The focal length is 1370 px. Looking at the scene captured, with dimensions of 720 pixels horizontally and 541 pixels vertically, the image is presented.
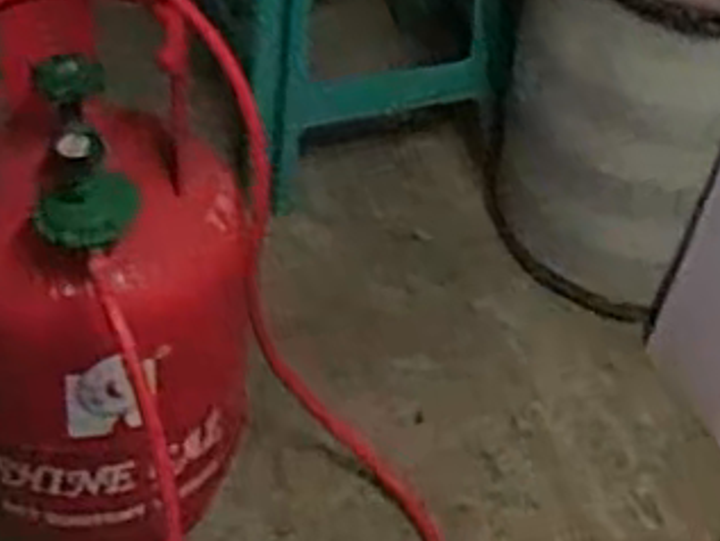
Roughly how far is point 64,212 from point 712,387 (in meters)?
0.901

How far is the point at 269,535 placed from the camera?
4.774ft

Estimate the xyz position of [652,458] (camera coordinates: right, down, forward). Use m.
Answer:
(0.335, 0.213, 1.590)

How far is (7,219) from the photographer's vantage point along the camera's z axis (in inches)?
46.86

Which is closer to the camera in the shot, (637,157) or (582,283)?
(637,157)

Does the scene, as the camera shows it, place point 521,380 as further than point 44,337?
Yes

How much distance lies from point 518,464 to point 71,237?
2.279 ft

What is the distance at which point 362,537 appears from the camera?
1461 millimetres

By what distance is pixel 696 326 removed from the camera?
1.635m

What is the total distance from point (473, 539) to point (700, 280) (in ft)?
1.339

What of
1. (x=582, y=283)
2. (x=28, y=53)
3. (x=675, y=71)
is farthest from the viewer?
(x=582, y=283)

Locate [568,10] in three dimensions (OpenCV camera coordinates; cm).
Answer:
(23.0, -28.6, 149.7)

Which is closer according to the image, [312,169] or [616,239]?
[616,239]

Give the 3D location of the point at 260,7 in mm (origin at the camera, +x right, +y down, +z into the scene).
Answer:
(-166, -435, 2252)

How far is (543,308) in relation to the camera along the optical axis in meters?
1.758

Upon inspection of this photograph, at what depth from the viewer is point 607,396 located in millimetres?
1640

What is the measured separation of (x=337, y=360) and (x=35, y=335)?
0.556m

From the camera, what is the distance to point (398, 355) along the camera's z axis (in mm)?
1660

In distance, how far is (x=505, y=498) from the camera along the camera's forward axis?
1529mm

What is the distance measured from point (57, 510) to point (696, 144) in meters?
0.792

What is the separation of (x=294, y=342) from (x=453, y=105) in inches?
16.95

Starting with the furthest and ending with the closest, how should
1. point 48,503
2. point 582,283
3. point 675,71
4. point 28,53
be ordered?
point 582,283, point 675,71, point 48,503, point 28,53

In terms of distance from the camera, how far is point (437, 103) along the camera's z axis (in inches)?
72.30
